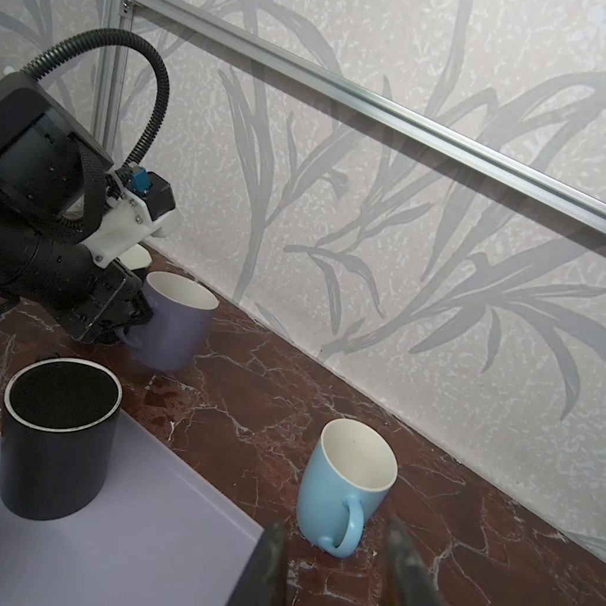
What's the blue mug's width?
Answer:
7cm.
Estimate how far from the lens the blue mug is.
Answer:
36cm.
